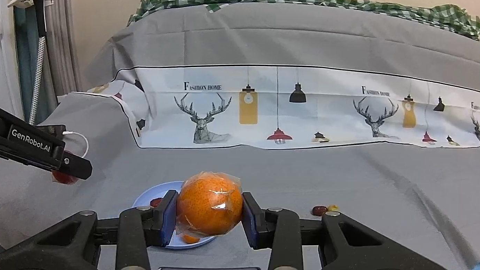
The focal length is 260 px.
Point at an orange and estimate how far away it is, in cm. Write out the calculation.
Position in the image: (210, 204)
Edges: (209, 171), (209, 236)
Apparent size = 236 − 171 = 65 px
Physical size ≈ 3.3 cm
Depth = focal length × physical size / apparent size = 260 × 3.3 / 65 = 13.2 cm
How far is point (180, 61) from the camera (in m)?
0.861
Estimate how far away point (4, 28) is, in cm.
82.2
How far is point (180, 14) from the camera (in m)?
0.848
